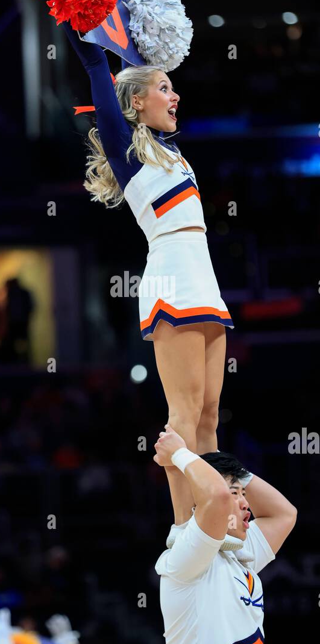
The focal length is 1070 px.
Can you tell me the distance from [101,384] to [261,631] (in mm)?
6524

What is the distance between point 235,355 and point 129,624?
2864 mm

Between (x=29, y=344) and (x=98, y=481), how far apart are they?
97.1 inches

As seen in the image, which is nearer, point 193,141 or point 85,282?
point 193,141

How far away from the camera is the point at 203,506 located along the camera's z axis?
3465 millimetres

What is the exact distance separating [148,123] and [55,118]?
7.33m

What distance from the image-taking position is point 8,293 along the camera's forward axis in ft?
35.5

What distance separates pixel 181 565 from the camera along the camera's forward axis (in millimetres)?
3567

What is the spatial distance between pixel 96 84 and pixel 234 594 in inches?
74.0

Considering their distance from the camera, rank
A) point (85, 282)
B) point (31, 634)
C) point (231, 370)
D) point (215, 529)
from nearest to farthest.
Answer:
point (215, 529) → point (231, 370) → point (31, 634) → point (85, 282)

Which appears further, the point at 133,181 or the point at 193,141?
the point at 193,141

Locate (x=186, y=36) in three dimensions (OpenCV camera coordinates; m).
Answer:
(0.10, -1.12, 4.19)

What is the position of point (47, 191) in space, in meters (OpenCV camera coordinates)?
(-1.12, -1.30, 10.70)

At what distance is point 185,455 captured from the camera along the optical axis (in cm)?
357

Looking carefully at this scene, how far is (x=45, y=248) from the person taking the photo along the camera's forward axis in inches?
474

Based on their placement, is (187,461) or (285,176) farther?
(285,176)

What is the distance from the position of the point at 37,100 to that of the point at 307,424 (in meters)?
4.88

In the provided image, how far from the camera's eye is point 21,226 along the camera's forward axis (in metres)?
11.0

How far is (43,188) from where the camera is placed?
1074 centimetres

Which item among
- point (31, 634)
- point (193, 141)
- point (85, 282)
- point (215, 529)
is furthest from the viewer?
point (85, 282)

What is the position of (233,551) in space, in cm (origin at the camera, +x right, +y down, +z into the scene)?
(26, 82, 384)

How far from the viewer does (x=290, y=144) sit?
10.4 metres

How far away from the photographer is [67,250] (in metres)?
12.8
